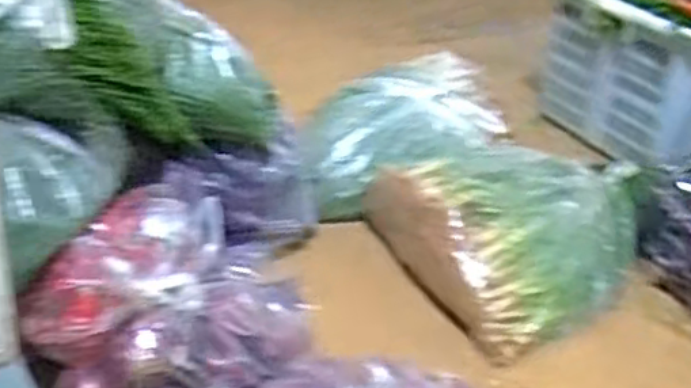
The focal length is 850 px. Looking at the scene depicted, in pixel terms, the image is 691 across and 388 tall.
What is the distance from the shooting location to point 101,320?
1068mm

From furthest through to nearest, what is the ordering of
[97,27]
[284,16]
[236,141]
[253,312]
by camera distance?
[284,16] → [236,141] → [253,312] → [97,27]

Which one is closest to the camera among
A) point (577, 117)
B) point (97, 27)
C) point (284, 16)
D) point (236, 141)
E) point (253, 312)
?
point (97, 27)

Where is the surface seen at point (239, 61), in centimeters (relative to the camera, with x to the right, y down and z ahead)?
(-16.6, -20.7, 133.7)

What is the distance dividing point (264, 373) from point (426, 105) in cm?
70.7

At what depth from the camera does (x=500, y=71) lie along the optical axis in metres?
2.368

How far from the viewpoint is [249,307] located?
3.812ft

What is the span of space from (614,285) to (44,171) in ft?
2.986

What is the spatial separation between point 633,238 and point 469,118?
396 millimetres

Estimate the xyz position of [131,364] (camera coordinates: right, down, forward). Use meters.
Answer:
(-0.266, 0.211, 1.061)

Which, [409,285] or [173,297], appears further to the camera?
[409,285]

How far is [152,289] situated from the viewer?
1.114 meters

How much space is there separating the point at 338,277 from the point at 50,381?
0.547 meters

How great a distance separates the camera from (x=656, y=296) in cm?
147.8

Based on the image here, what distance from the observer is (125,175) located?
118.0 centimetres

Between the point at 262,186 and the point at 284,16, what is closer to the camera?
the point at 262,186

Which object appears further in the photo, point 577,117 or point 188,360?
point 577,117

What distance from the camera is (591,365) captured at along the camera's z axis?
1.313 meters

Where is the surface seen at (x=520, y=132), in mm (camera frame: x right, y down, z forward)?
(489, -172, 2376)

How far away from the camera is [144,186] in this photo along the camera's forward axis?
1.228m

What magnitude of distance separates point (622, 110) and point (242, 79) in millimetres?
938

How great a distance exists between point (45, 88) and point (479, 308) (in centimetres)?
70.4

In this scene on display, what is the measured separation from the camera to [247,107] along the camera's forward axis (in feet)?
4.429
